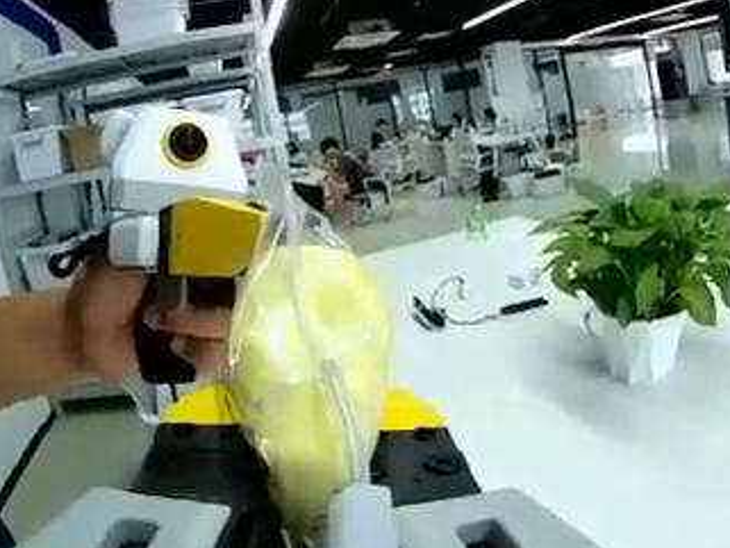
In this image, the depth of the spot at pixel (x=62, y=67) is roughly 5.9 feet.
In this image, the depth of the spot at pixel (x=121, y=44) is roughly 6.6 feet.
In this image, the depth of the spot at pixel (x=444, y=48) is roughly 17.9 feet.
